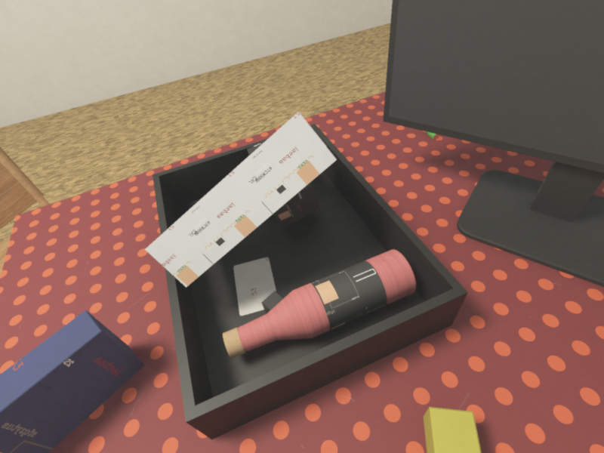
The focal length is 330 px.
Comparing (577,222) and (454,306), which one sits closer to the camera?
(454,306)

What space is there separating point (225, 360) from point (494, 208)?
44.6 cm

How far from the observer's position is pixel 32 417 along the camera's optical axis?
318mm

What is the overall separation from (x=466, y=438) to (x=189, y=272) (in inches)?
12.52

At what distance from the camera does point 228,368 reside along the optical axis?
0.39m

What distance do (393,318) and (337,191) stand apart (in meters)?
0.29

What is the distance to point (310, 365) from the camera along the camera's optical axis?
313 millimetres

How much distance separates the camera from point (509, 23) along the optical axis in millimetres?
360

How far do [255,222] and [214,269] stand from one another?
0.17 metres

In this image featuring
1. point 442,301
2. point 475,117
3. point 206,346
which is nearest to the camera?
point 442,301

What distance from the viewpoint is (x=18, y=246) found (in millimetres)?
579

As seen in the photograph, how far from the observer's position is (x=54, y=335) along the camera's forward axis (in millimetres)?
337

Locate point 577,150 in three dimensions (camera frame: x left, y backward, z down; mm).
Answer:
(-336, -400, -93)

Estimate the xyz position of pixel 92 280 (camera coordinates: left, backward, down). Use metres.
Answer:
(0.324, -0.508, 0.084)

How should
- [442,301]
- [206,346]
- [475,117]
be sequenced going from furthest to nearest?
[475,117] → [206,346] → [442,301]

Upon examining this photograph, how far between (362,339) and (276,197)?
6.72 inches

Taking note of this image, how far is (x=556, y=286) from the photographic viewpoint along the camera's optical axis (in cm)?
41.8

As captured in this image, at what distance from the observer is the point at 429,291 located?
0.40m

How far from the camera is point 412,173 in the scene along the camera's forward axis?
1.961ft

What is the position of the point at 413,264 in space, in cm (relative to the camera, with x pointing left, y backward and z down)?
(-14.1, -41.6, 4.8)

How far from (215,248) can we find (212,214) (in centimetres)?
4.0

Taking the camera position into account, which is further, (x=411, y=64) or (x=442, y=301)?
(x=411, y=64)
